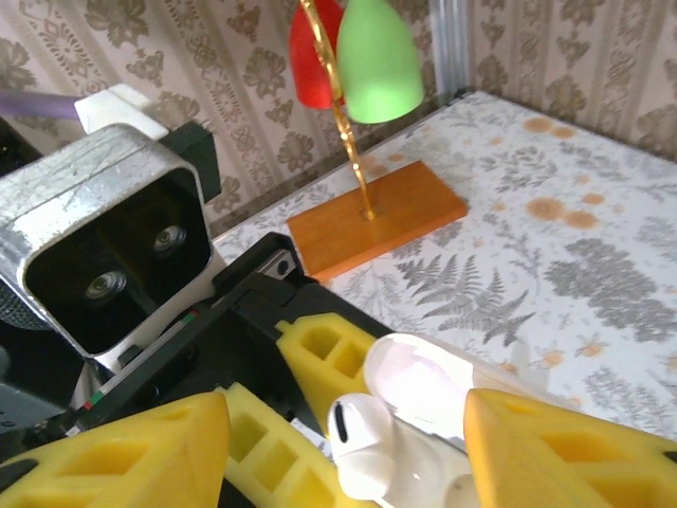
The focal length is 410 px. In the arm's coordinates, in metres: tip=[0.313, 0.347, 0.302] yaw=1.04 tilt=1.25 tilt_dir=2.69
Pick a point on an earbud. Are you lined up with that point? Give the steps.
Earbud: at (370, 438)
Going straight down, the gripper lands at: (354, 425)
Gap right in the image ≈ 0.003 m
Gap up in the image ≈ -0.004 m
Image right, in the arm's axes = (cos(yaw), sin(yaw)) = (cos(1.04), sin(1.04)) = (0.506, 0.862)
Image up, in the arm's axes = (-sin(yaw), cos(yaw)) = (-0.862, 0.506)
Move = gap right × image right + gap up × image up = 0.003 × (0.506, 0.862) + (-0.004) × (-0.862, 0.506) = (0.005, 0.001) m
Goal = tip + move = (0.313, 0.347) + (0.005, 0.001) = (0.318, 0.348) m
Distance to move = √(0.005² + 0.001²) = 0.005 m
Lined up (within 0.02 m)? 0.005 < 0.02, so yes
